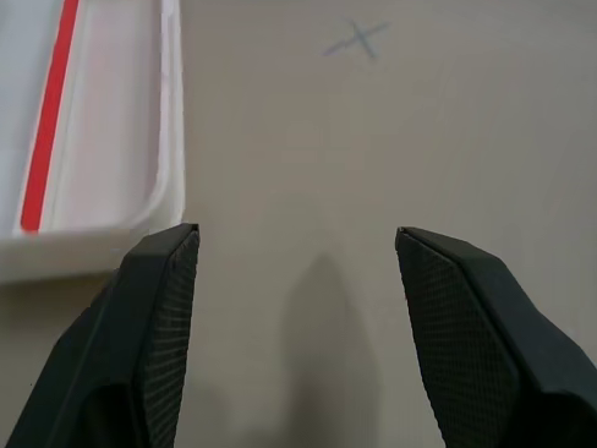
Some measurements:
Input: Guess how far the point at (493, 355) is from the lens. Use cm. Digits only.
Output: 6.5
Input: Does the point at (295, 395) lie beyond 24 centimeters of the camera?
Output: no
Input: closest to cam between the point at (133, 223) and the point at (193, 200)?
Output: point at (133, 223)
